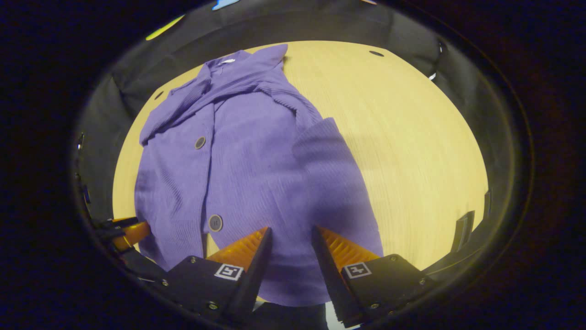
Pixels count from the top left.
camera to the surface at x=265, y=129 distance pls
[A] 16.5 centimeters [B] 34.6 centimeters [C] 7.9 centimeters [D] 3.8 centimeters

A

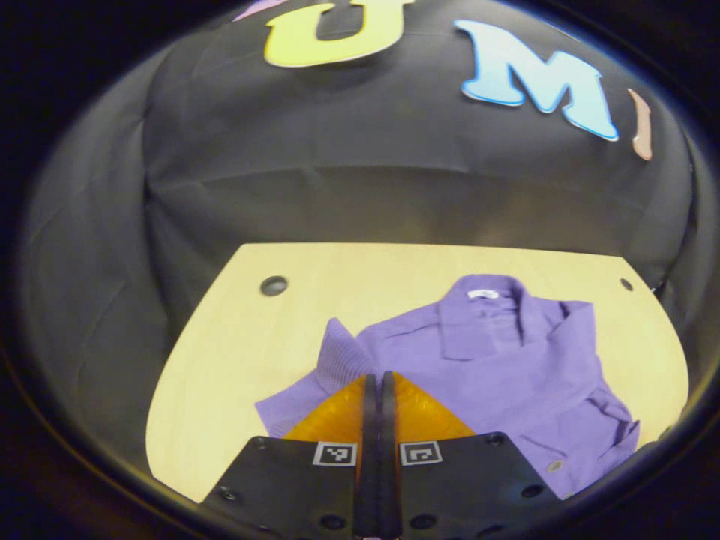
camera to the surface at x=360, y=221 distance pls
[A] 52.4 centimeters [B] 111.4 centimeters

A

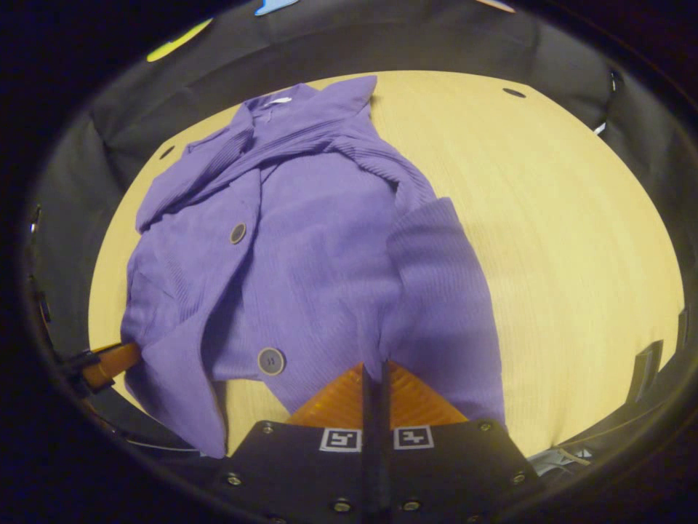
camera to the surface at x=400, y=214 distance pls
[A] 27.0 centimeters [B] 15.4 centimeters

B

